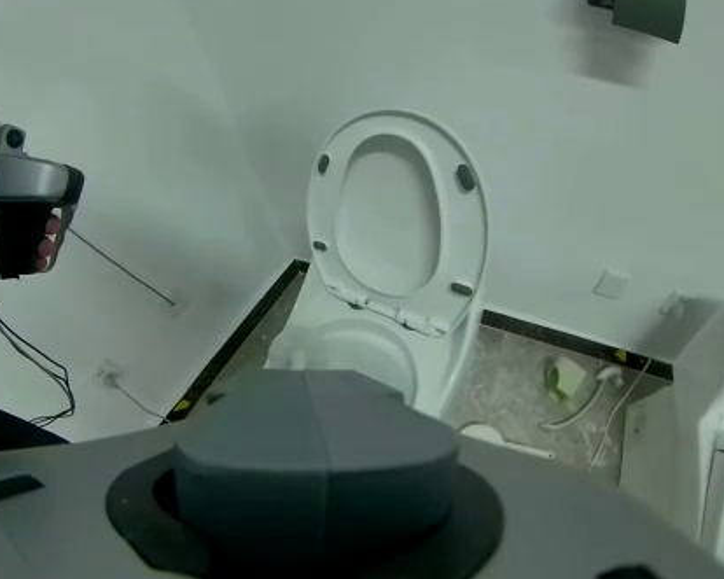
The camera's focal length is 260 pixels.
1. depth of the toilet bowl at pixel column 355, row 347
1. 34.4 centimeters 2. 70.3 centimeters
2
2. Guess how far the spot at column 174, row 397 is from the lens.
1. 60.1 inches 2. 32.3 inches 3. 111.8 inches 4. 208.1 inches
2
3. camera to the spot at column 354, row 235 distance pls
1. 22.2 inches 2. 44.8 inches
1
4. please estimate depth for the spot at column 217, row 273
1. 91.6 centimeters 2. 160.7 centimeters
1
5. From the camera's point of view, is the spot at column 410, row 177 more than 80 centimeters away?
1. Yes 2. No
2
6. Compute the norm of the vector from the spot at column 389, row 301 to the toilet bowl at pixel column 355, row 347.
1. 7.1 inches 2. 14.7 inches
1
